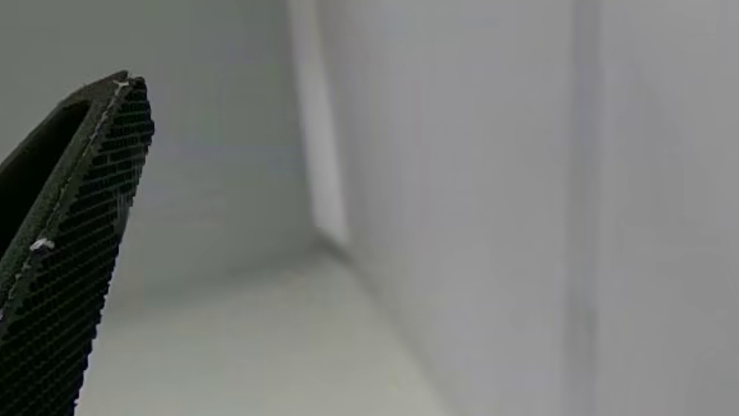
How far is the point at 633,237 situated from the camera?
0.42 meters

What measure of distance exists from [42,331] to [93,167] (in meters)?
0.02

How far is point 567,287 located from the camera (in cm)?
50.1

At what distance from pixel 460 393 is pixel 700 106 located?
0.41m

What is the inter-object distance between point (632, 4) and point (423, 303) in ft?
1.35

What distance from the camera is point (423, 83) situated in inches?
24.27

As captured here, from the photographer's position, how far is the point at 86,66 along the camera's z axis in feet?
2.54

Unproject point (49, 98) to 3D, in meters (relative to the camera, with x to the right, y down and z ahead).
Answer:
(-0.297, -0.102, 0.775)

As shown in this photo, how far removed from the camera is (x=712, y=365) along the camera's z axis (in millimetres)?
394

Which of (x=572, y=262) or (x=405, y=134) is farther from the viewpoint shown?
(x=405, y=134)

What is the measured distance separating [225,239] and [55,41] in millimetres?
274

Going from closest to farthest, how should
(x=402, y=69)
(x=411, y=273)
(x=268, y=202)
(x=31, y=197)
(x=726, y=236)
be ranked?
(x=31, y=197)
(x=726, y=236)
(x=402, y=69)
(x=411, y=273)
(x=268, y=202)

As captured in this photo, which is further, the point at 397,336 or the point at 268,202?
the point at 268,202

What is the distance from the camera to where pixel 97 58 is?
0.77 meters

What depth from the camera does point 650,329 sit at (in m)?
0.43

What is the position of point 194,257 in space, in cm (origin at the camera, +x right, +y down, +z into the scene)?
(-18.6, 5.1, 90.5)

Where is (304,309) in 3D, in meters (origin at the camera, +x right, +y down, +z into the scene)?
(-0.067, 0.104, 0.887)

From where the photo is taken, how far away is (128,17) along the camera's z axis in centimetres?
76.6

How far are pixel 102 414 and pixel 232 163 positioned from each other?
26.9 centimetres

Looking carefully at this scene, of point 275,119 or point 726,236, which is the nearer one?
point 726,236

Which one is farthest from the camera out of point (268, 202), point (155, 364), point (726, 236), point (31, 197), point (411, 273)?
point (268, 202)

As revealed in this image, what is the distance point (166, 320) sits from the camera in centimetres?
88.9

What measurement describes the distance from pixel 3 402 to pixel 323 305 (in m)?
0.81
